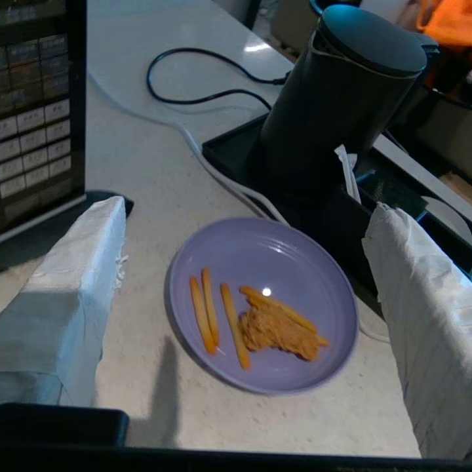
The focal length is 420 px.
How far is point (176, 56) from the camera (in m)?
0.70
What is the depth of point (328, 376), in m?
0.38
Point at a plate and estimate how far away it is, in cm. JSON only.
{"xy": [258, 254], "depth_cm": 45.4}
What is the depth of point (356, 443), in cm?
38.3
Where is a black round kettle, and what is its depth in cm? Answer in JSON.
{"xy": [363, 61], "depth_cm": 38.8}
